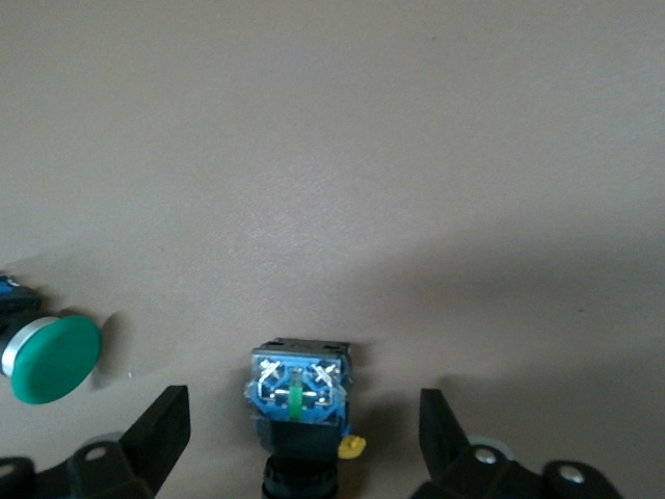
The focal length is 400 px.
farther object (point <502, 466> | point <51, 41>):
Point <51, 41>
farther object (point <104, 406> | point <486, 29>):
Point <104, 406>
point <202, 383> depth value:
185 mm
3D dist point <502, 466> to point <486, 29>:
158 mm
